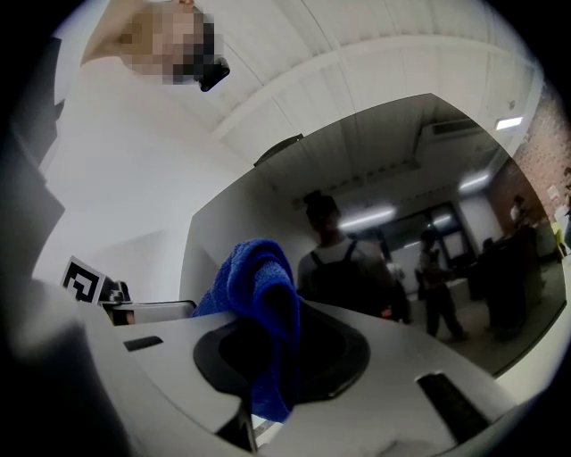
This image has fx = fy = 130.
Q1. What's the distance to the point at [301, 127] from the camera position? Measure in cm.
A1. It's 136.8 centimeters away.

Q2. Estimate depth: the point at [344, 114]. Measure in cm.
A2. Somewhere near 122.4 centimeters.

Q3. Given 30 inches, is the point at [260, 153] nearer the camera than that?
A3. No.

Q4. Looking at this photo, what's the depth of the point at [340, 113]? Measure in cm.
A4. Its depth is about 121.7 centimeters.

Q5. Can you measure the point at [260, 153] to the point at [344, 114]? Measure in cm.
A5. I get 115.2 centimeters.

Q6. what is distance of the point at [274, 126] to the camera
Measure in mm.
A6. Roughly 1329 millimeters from the viewpoint.

